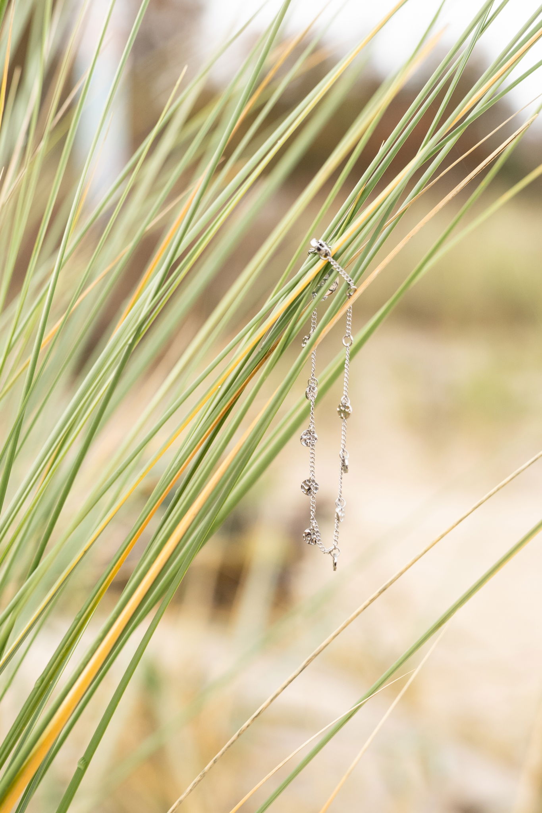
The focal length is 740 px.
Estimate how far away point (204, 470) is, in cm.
16.8
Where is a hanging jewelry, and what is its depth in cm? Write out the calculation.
Pixel: (341, 411)
Opposite edges: (329, 248), (334, 567)
Span in pixels = √((334 − 329)² + (567 − 248)²) = 319 px
True span ≈ 9.2 cm
Depth = focal length × true span / span in pixels = 740 × 9.2 / 319 = 21.3 cm
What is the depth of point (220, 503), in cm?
16.9
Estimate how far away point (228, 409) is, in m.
0.166
